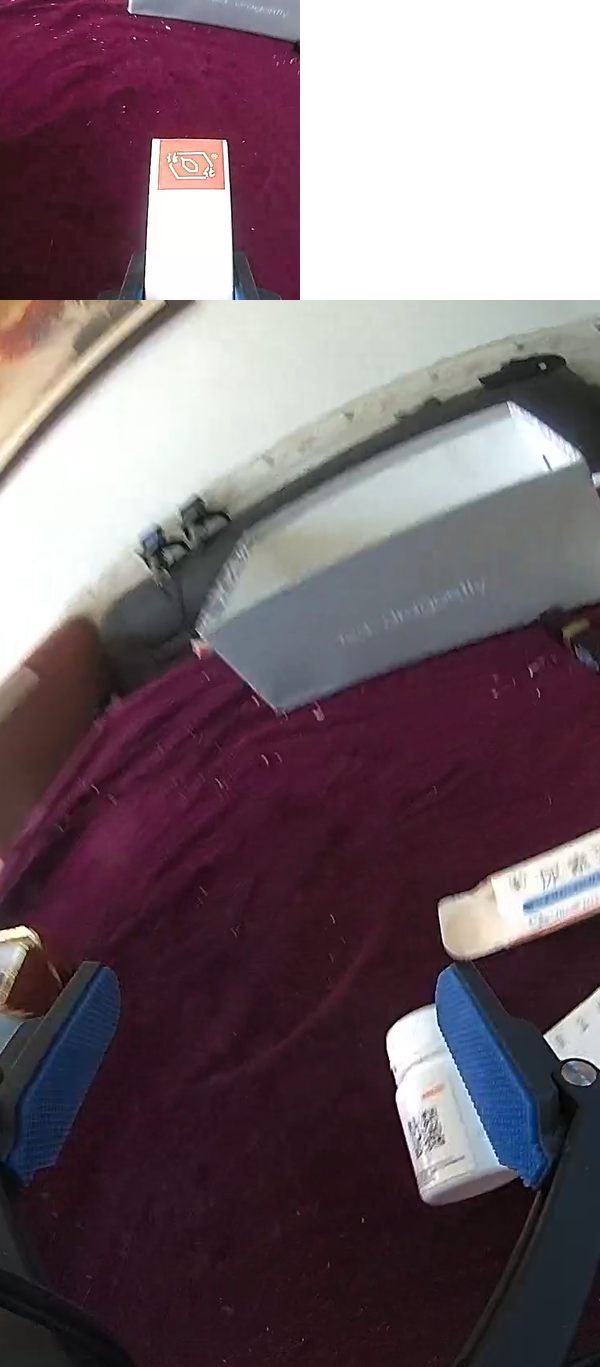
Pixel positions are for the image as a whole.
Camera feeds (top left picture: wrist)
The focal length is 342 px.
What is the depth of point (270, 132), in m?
0.294
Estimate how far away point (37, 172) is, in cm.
21.2
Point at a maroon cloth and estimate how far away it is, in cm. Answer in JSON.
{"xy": [50, 91], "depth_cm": 25.9}
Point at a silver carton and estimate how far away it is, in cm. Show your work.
Position in the image: (187, 247)
Opposite edges: (144, 277), (233, 277)
Span in pixels = 233 - 144 = 89 px
Real span ≈ 2.5 cm
Distance from the camera = focal length · real span / span in pixels = 342 · 2.5 / 89 = 9.6 cm
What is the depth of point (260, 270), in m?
0.208
